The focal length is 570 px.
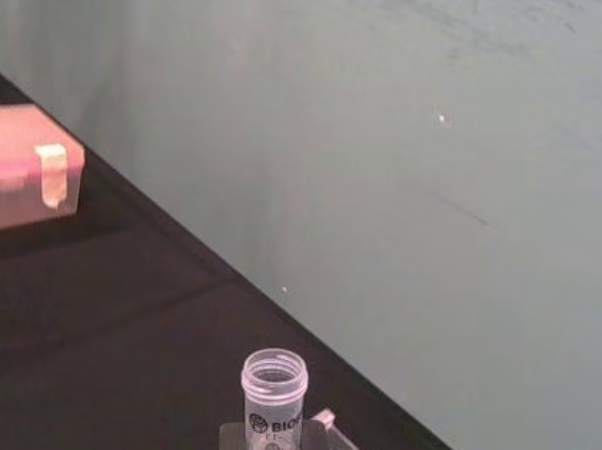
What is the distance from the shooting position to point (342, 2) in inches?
27.71

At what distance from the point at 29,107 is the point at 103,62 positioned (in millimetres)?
681

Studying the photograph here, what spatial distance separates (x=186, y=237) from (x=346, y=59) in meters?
0.390

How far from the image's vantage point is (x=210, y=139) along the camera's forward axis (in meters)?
0.905

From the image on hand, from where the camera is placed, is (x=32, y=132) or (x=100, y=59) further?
(x=100, y=59)

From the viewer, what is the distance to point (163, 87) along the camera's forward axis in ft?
3.111

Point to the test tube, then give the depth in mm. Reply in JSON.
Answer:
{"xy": [273, 429], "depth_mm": 142}

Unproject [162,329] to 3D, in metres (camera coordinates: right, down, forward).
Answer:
(-0.086, 0.064, 0.339)

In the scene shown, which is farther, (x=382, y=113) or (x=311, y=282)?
(x=311, y=282)

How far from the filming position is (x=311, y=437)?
0.493ft

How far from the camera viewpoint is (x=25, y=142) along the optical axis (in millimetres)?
372

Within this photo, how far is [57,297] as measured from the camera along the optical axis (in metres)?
0.335

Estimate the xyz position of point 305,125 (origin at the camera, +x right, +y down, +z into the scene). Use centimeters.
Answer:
(0.4, -13.7, 78.2)

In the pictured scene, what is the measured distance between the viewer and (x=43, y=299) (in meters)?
0.330

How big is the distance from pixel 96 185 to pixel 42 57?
35.40 inches

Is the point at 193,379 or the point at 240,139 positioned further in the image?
the point at 240,139

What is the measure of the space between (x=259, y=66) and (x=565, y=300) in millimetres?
494

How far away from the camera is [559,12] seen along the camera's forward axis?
561 millimetres
